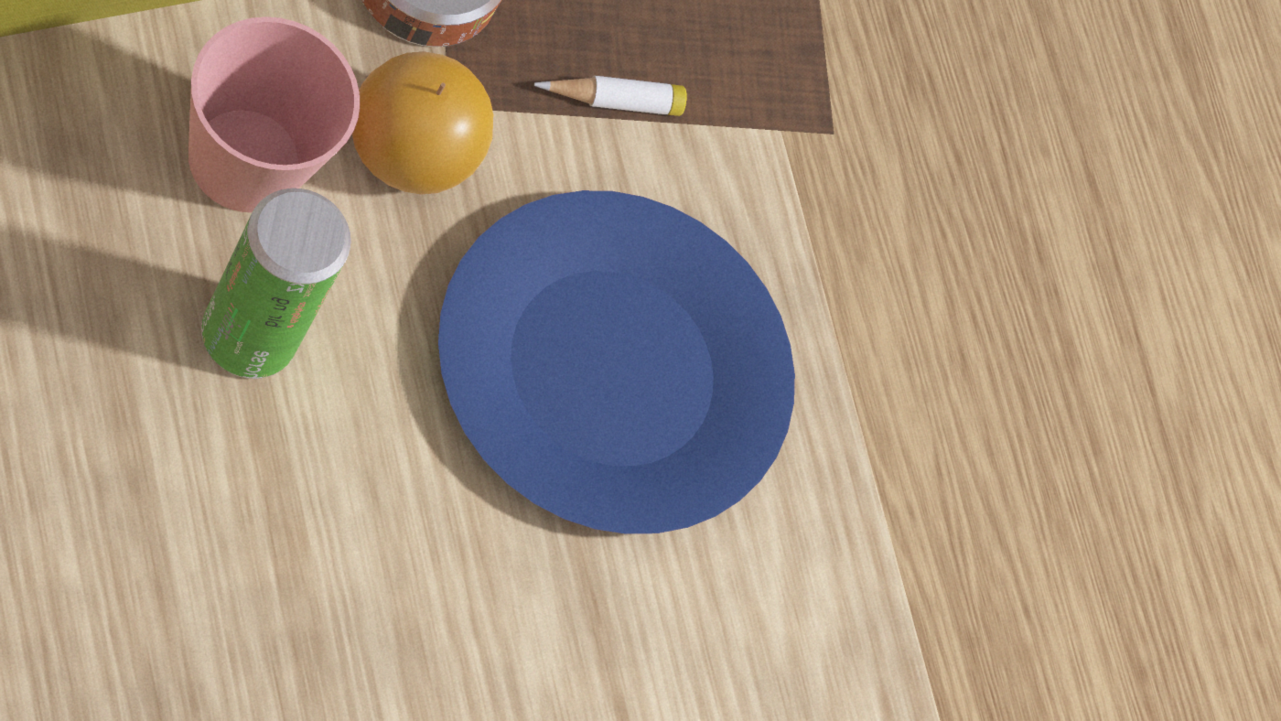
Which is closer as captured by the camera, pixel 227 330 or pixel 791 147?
pixel 227 330

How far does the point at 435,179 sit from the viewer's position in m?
1.895

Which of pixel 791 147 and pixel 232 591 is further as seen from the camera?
pixel 791 147

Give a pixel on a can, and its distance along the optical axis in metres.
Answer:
(275, 283), 1.754 metres

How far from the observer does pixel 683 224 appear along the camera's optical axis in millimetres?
1964

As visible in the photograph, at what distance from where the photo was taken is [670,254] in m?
1.959

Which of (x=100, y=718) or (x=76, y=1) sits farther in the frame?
(x=76, y=1)

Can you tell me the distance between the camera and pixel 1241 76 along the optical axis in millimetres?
3310

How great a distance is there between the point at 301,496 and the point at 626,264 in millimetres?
238

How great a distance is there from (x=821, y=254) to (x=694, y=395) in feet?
3.835

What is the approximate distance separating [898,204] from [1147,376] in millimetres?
274

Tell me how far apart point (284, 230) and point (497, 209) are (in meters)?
0.220

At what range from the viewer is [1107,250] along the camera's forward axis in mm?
3187

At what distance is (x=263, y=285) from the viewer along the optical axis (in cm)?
176.2

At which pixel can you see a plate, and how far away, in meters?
(617,361), 1.931 meters

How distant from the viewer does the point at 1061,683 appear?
9.836ft

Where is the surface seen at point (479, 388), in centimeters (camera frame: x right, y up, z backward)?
(-8.8, -1.5, -189.0)

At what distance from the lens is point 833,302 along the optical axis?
3078 millimetres

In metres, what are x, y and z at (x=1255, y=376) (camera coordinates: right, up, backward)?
(0.562, -0.015, -3.182)
